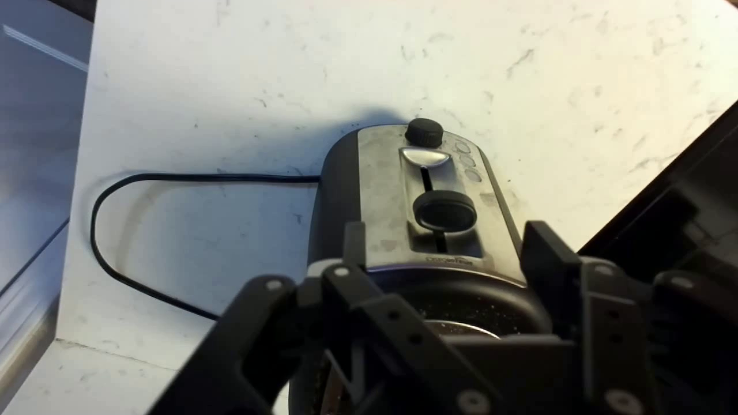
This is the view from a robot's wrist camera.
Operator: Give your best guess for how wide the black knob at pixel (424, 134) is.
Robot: 27 mm
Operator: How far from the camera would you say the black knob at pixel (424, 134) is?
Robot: 314 mm
